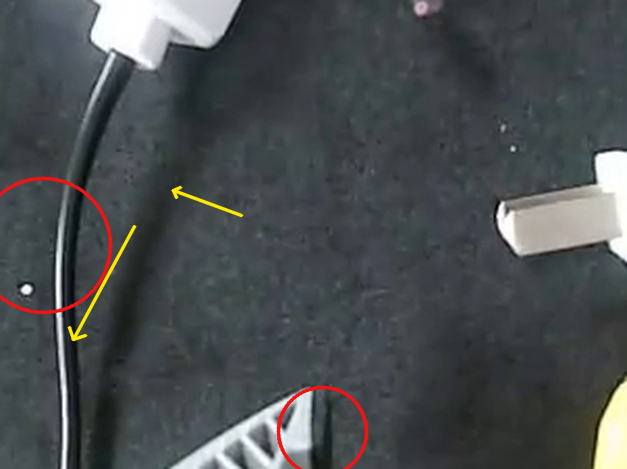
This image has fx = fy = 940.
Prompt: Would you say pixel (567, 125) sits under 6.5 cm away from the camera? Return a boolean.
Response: False

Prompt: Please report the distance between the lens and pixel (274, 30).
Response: 16.6 cm.

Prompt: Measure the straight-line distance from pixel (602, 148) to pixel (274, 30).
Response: 6.0 cm.

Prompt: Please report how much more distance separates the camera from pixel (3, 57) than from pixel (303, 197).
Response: 2.5 cm.

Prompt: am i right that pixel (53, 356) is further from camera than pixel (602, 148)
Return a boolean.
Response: True

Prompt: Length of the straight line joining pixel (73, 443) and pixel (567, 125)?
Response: 9.6 cm.

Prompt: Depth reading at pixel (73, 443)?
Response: 15.8 cm.

